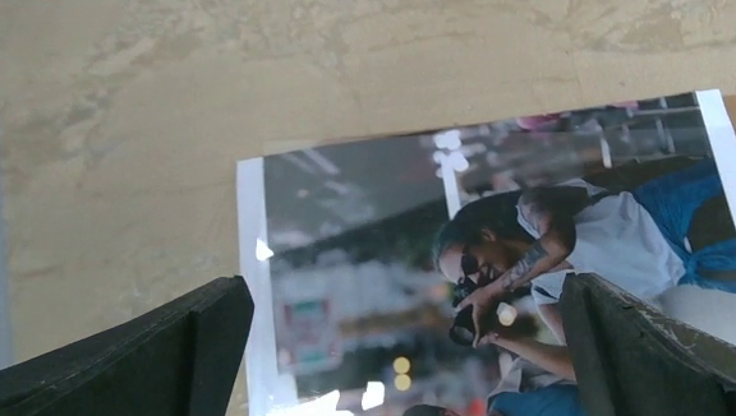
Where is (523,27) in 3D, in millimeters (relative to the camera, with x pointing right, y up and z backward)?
(100, 117, -342)

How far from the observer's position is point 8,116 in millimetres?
374

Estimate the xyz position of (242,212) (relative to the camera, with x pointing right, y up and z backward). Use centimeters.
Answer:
(-7.2, -0.2, -33.3)

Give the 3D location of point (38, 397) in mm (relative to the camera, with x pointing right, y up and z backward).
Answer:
(-42, -24, -76)

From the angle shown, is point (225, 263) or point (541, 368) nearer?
point (541, 368)

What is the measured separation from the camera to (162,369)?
0.345ft

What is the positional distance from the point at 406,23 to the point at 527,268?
0.175 metres

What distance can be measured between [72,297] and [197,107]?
0.432ft

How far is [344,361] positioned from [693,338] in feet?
0.759

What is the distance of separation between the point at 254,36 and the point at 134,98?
0.085m

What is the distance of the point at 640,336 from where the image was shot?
9.4 centimetres

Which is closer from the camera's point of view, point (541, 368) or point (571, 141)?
point (541, 368)

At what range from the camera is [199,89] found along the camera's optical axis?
0.361m

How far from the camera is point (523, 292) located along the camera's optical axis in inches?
11.71

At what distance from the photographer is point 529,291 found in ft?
0.974

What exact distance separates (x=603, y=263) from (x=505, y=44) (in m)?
0.150

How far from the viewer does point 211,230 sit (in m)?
0.335

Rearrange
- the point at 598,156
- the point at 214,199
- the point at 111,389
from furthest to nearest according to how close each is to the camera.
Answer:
1. the point at 214,199
2. the point at 598,156
3. the point at 111,389

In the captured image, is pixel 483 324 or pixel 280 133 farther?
pixel 280 133

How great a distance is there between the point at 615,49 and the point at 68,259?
0.356 metres

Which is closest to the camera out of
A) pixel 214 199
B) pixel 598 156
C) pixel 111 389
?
pixel 111 389

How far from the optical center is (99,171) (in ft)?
1.167

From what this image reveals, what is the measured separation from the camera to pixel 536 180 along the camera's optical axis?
31.2 centimetres
